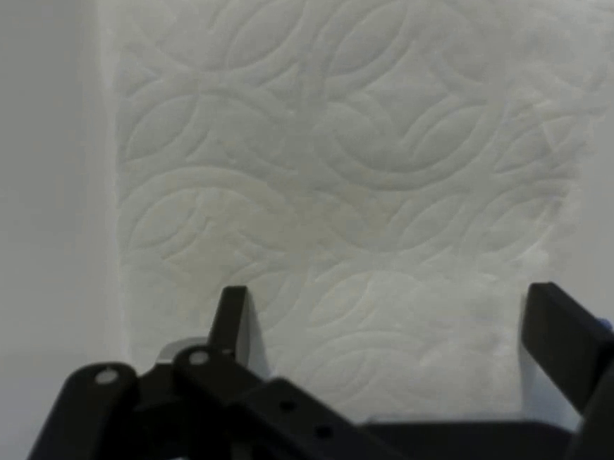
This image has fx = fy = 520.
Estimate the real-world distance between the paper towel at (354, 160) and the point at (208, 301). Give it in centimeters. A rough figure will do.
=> 6
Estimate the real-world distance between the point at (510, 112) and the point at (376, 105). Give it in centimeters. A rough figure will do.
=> 4
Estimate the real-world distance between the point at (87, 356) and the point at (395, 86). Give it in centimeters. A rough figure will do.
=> 13
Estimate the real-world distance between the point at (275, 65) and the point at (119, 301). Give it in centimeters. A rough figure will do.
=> 9
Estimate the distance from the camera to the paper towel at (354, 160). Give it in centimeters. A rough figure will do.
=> 15
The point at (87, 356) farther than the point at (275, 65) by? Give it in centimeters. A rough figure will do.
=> 3
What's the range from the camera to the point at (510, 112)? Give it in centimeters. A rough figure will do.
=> 15
